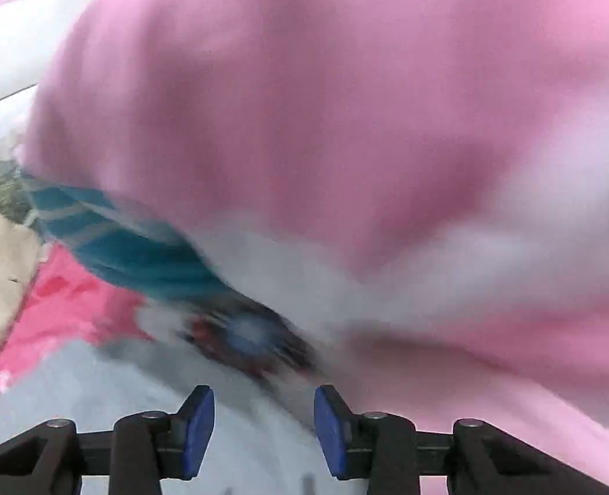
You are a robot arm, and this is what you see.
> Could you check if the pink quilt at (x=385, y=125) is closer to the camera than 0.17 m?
Yes
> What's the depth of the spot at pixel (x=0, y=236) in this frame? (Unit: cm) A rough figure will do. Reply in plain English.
Relative to the camera, the spot at pixel (x=0, y=236) sits at a depth of 47 cm.
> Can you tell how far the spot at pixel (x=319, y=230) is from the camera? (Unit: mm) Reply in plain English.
Seen from the camera, the spot at pixel (x=319, y=230) lies at a depth of 141 mm.
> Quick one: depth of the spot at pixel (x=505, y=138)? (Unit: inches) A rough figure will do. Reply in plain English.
Along the camera's viewing axis, the spot at pixel (x=505, y=138) is 4 in out.
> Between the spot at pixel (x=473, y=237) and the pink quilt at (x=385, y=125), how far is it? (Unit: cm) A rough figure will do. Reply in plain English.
The real-world distance between the pink quilt at (x=385, y=125) and the spot at pixel (x=473, y=237) is approximately 4 cm.
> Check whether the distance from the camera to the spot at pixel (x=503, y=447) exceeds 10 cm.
No
